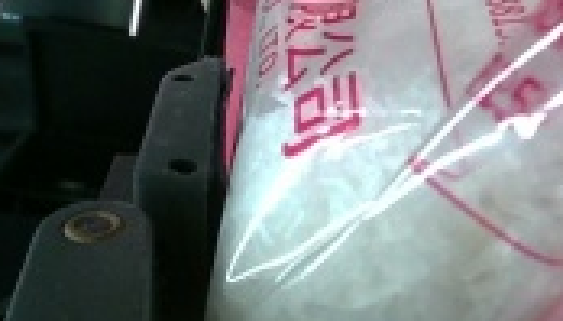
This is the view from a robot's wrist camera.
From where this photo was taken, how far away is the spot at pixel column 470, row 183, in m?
0.066 m
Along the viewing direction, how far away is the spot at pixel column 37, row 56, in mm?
1958 mm
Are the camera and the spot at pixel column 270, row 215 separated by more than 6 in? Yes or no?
no
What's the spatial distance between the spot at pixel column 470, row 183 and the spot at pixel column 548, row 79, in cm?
1.2 cm
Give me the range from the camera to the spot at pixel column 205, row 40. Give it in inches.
52.9 in
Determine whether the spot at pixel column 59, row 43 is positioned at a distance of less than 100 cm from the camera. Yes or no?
no
